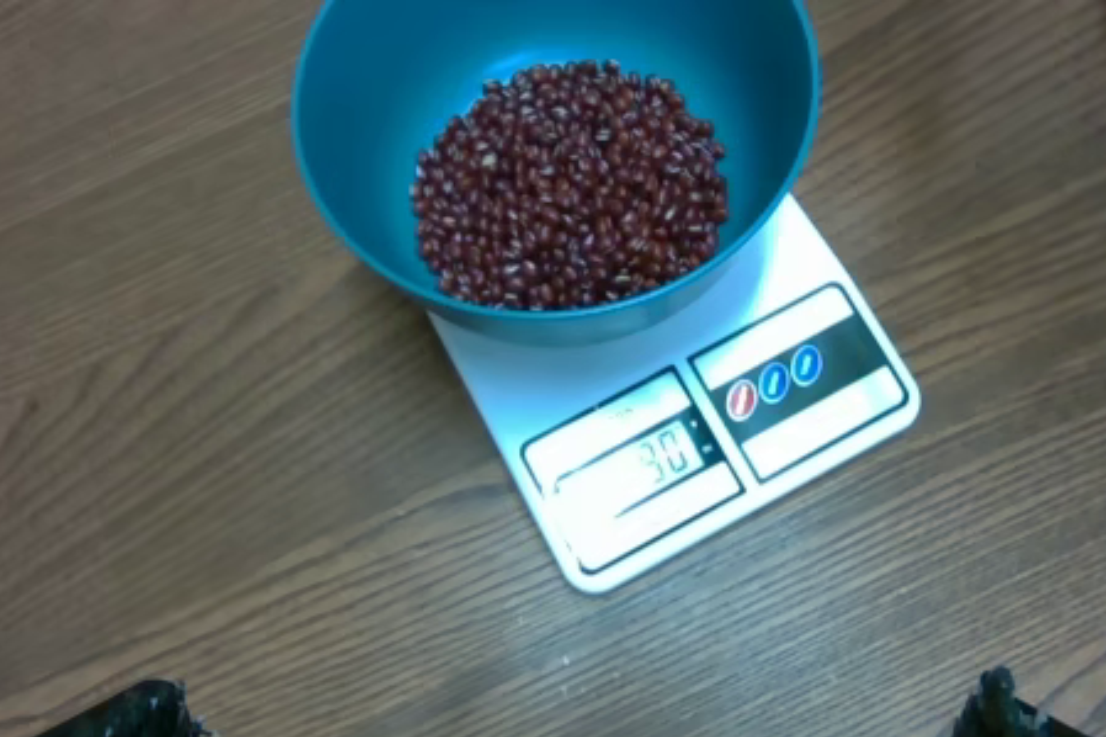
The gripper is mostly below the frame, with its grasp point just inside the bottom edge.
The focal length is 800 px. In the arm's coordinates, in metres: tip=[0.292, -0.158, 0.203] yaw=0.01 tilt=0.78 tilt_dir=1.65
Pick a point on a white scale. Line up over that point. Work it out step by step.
White scale: at (661, 427)
Where the gripper would land: (617, 716)
Gap right in the image ≈ 0.018 m
Gap up in the image ≈ 0.104 m
Image right, in the arm's axes = (cos(yaw), sin(yaw)) = (cos(0.01), sin(0.01)) = (1.000, 0.010)
Image up, in the arm's axes = (-sin(yaw), cos(yaw)) = (-0.010, 1.000)
Move = gap right * image right + gap up * image up = 0.018 * (1.000, 0.010) + 0.104 * (-0.010, 1.000) = (0.017, 0.104) m
Goal = tip + move = (0.292, -0.158) + (0.017, 0.104) = (0.309, -0.054) m
Length of the move = sqrt(0.017^2 + 0.104^2) = 0.105 m
Lined up before the move (within 0.02 m)? 0.105 >= 0.02, so no
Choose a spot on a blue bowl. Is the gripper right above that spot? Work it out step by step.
Blue bowl: at (402, 57)
Where the gripper would land: (617, 716)
Gap right in the image ≈ -0.077 m
Gap up in the image ≈ 0.233 m
Image right, in the arm's axes = (cos(yaw), sin(yaw)) = (cos(0.01), sin(0.01)) = (1.000, 0.010)
Image up, in the arm's axes = (-sin(yaw), cos(yaw)) = (-0.010, 1.000)
Move = gap right * image right + gap up * image up = -0.077 * (1.000, 0.010) + 0.233 * (-0.010, 1.000) = (-0.079, 0.232) m
Goal = tip + move = (0.292, -0.158) + (-0.079, 0.232) = (0.213, 0.074) m
Length of the move = sqrt((-0.079)^2 + 0.232^2) = 0.245 m
Lined up (within 0.02 m)? 0.245 >= 0.02, so no
